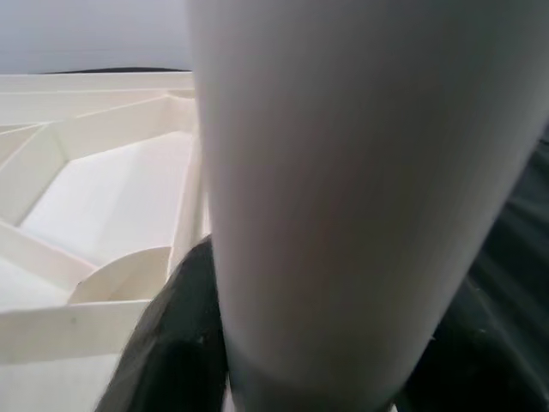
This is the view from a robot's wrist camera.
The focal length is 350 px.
### Camera-to-surface at column 329, row 27 range (m)? A rough figure will do. Number only.
0.04

### How far into the scene is the surface at column 258, row 383, counting from the camera (m)? A rough figure will do. Number only.
0.06

### Distance of the surface at column 196, row 250 from the lens (m)? A rough figure will do. Number only.
0.08

### Which is the more faraway one, the surface at column 177, row 293 or the surface at column 433, row 90?
surface at column 177, row 293

### what depth is the surface at column 220, row 290 at
[m] A rough figure will do. Number only.
0.06

